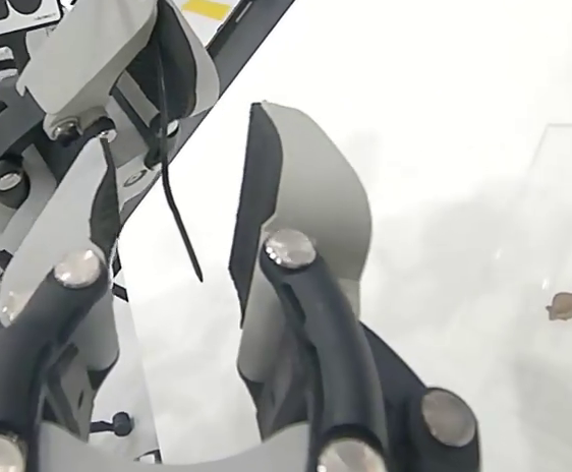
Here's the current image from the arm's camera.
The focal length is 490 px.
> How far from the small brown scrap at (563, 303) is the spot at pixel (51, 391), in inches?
8.6 in
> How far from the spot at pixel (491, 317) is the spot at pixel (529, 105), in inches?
4.5 in
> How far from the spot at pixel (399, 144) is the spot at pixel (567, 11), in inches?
4.8 in
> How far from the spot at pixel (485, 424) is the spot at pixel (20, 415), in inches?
8.5 in
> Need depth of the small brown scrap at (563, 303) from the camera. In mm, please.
236 mm
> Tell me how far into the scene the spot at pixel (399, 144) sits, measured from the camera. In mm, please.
333 mm
